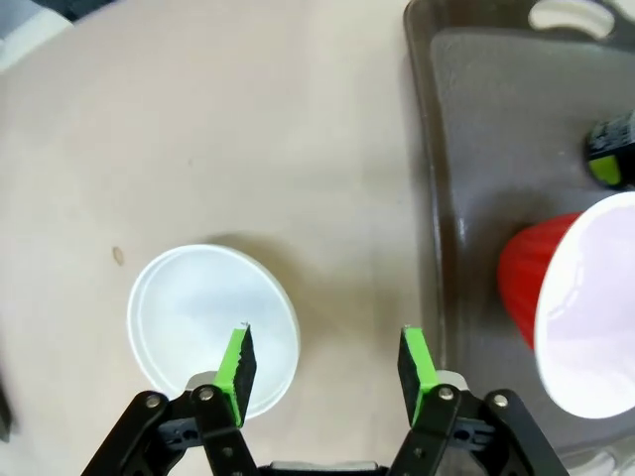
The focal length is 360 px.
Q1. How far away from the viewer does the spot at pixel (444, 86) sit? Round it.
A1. 0.21 m

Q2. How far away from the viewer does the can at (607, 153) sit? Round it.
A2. 0.17 m

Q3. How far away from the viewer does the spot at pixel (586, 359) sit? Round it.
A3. 0.15 m

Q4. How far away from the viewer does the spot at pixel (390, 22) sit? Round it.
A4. 0.22 m

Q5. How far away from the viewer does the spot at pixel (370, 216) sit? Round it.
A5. 0.23 m

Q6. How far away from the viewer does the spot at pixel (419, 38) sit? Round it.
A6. 0.20 m

